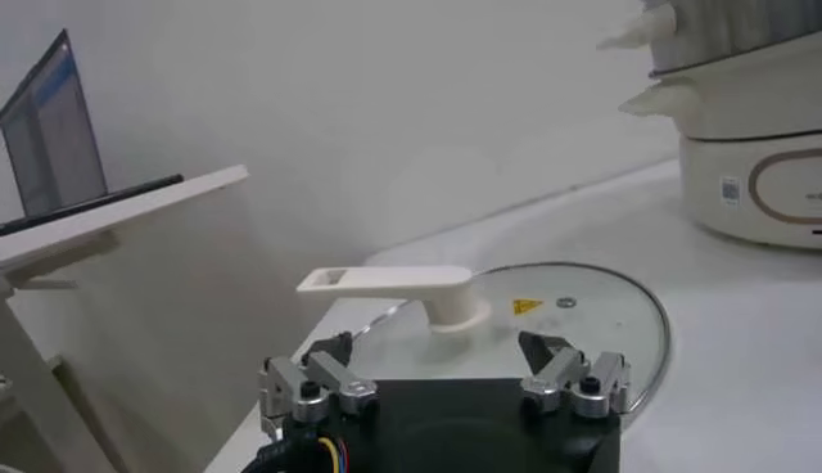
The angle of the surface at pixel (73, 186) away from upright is 18°.
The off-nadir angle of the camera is 77°.
